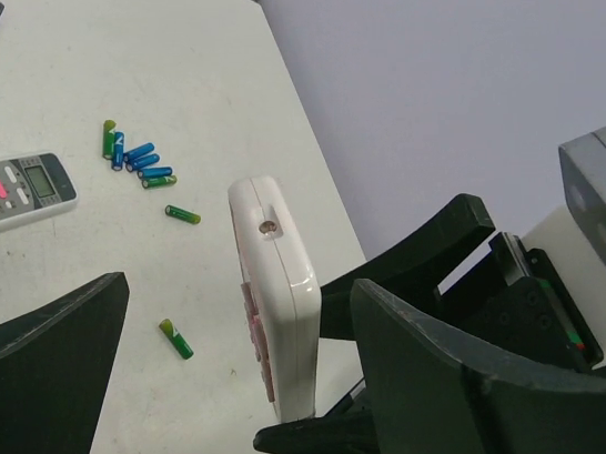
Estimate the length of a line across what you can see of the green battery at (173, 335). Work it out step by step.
Physical size: about 4.5 cm
Opposite edges: (162, 321), (190, 357)
Apparent size = sqrt((190 - 162)^2 + (357 - 321)^2) = 46 px
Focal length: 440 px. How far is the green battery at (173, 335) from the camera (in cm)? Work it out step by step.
Depth = focal length * physical size / apparent size = 440 * 4.5 / 46 = 43.0 cm
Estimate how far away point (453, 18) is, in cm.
69.4
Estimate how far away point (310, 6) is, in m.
0.838
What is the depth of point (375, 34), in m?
0.771
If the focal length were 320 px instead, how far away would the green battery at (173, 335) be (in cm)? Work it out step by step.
Depth = focal length * physical size / apparent size = 320 * 4.5 / 46 = 31.3 cm
